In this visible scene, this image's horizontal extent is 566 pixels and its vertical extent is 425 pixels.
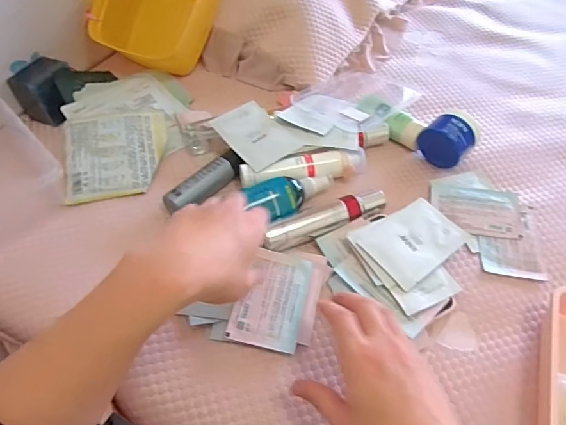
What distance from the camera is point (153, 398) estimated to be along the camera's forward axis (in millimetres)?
433

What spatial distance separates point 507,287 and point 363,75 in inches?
17.66

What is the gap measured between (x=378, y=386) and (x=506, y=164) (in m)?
0.470

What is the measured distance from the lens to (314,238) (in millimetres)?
545

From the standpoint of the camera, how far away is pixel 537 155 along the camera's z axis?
65.7 cm

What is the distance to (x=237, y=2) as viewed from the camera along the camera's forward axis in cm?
76.8

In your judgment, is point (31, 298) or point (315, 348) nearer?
point (315, 348)

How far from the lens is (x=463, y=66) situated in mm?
808

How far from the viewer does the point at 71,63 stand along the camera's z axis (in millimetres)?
723

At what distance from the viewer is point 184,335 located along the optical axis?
1.524 ft

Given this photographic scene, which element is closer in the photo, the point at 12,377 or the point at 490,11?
the point at 12,377

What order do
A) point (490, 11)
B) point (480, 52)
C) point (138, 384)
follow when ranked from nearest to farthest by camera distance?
point (138, 384), point (480, 52), point (490, 11)

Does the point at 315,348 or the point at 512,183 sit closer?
the point at 315,348

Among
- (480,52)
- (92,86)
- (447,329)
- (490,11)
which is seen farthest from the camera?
(490,11)

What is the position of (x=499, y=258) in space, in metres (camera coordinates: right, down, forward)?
(0.275, 0.059, 0.536)

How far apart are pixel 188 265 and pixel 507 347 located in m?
0.377

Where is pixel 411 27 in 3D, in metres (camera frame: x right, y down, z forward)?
(0.268, -0.387, 0.881)

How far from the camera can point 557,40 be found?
34.65 inches

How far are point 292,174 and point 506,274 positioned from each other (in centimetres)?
30.0

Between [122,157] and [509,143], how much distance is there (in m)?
0.595

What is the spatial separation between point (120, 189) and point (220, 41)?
34.6 cm

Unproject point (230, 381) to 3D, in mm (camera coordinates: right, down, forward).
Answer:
(-54, 175, 438)

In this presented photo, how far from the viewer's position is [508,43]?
0.868 metres
